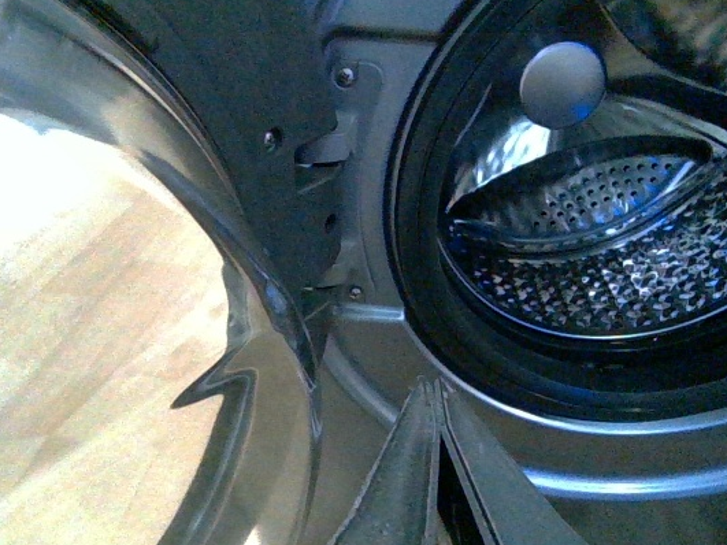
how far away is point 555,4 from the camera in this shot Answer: 27.9 centimeters.
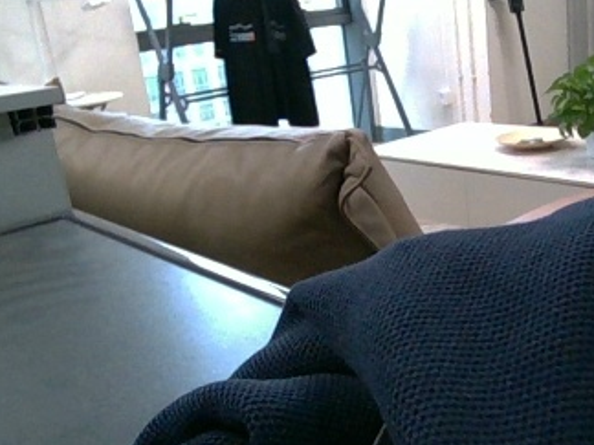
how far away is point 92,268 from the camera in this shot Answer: 56.4 centimeters.
